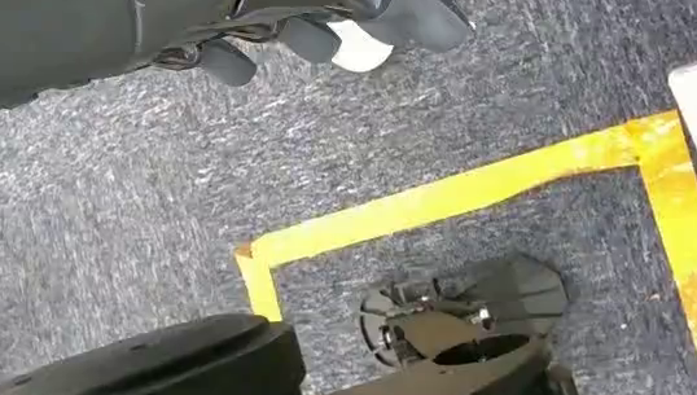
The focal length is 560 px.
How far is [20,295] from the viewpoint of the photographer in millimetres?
936

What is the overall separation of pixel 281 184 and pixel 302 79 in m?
0.136

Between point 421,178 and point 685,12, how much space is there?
11.64 inches

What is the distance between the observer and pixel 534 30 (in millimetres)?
579

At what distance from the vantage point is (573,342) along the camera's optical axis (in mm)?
581

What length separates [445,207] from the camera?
0.628m

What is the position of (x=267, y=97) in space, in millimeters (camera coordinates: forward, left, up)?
(714, 106, 130)

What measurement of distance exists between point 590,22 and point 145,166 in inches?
23.89

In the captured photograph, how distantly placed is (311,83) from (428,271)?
26.7cm

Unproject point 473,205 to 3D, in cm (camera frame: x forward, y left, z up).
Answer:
(61.5, -13.4, -0.8)

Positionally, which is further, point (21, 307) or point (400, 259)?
point (21, 307)

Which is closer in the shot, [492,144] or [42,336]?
[492,144]

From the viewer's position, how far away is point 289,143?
704 millimetres

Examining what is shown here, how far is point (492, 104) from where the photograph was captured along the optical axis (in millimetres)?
600

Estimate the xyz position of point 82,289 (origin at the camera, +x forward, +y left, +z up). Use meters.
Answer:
(0.872, 0.431, -0.149)

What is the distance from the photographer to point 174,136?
0.780 m

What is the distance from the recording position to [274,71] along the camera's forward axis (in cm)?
70.9

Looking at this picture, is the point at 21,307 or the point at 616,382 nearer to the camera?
the point at 616,382

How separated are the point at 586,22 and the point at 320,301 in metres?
0.430

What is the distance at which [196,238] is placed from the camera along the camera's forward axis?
2.536ft

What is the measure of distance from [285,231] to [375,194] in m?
0.132
